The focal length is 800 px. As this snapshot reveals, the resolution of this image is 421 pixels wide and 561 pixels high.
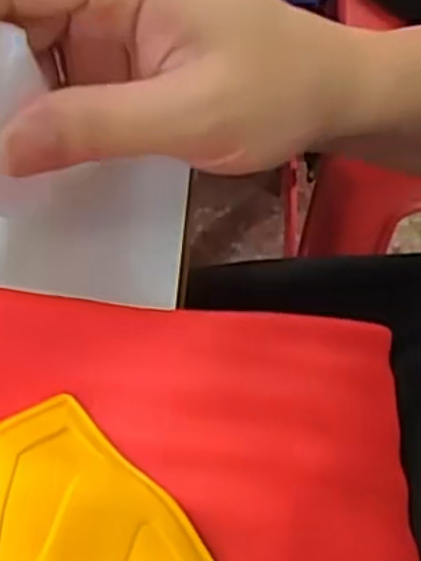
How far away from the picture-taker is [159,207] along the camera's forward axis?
0.880 ft

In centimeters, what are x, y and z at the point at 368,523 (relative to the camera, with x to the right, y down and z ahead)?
(5.0, 7.7, 25.6)

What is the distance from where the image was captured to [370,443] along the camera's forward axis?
0.27 meters

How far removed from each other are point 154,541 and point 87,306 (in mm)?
68

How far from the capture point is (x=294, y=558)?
235 millimetres

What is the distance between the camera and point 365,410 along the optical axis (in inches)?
10.76

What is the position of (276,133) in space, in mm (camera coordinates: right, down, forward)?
(18, -40, 218)

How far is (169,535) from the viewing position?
0.21m

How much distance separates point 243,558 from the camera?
22.7 cm

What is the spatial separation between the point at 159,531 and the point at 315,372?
0.08 meters

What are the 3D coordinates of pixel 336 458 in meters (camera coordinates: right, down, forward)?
(0.040, 0.057, 0.259)

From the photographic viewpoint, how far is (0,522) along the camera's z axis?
0.635 feet

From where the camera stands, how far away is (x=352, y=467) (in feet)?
0.85

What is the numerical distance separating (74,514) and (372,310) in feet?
0.61

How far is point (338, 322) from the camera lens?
0.934 ft

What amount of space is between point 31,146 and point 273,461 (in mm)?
119
